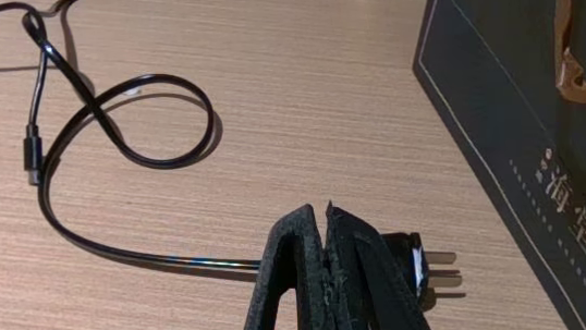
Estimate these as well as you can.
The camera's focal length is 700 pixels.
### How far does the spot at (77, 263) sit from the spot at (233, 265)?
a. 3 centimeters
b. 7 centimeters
b. 7 centimeters

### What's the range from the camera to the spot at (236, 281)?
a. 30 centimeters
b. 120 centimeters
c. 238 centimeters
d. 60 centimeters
a. 30 centimeters

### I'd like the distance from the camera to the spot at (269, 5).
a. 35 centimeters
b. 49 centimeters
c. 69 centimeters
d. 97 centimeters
b. 49 centimeters

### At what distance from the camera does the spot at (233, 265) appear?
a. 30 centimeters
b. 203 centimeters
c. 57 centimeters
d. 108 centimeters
a. 30 centimeters

